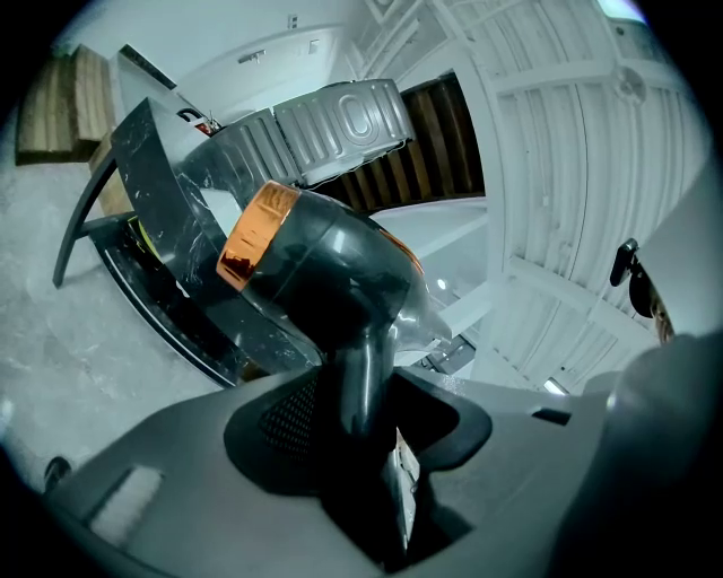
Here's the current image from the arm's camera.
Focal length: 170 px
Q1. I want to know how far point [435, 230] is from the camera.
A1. 1511 millimeters

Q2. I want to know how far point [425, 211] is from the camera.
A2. 2097 millimeters

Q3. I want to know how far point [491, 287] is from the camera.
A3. 1797 millimeters

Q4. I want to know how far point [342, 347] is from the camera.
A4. 99 millimeters

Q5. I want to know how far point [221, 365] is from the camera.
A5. 642 millimeters

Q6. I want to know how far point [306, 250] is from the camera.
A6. 85 millimeters

